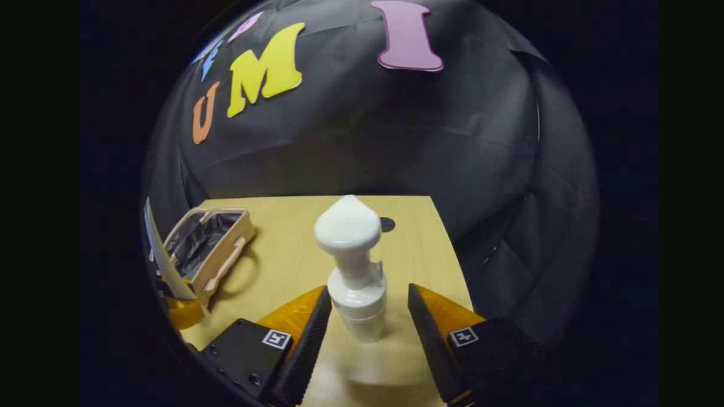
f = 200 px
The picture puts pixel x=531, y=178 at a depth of 527 mm.
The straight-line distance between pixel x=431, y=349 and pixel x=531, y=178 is 774 mm.
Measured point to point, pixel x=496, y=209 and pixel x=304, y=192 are 727 mm apart.
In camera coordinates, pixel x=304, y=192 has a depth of 678 mm.
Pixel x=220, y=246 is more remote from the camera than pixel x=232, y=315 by 83 mm.
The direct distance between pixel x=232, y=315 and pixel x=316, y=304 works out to 277 mm.
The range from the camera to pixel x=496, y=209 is 638 mm.
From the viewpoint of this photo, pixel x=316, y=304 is 114 mm away.
